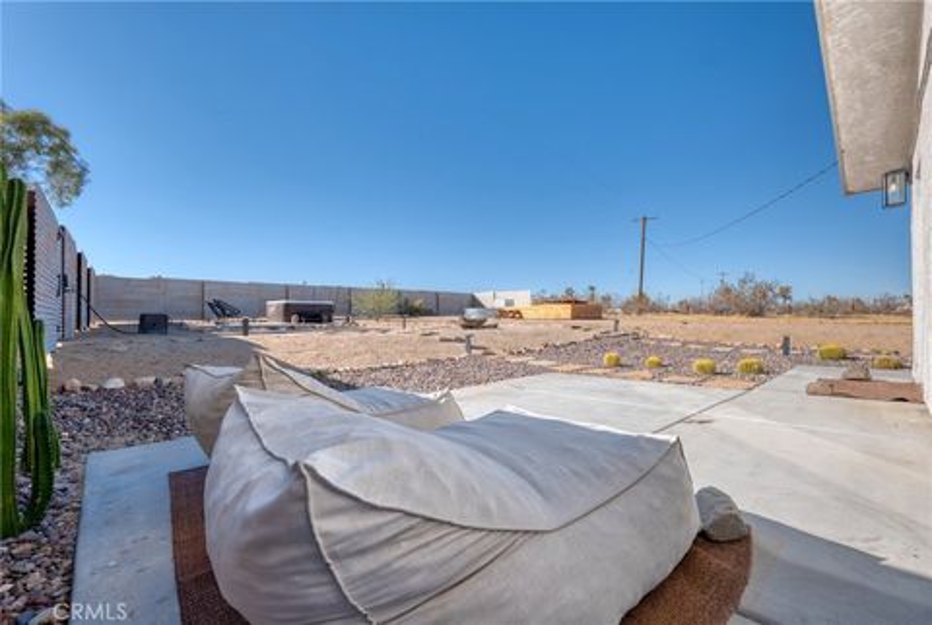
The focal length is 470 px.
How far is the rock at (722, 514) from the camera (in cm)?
168.2
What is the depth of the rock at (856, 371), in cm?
513.5
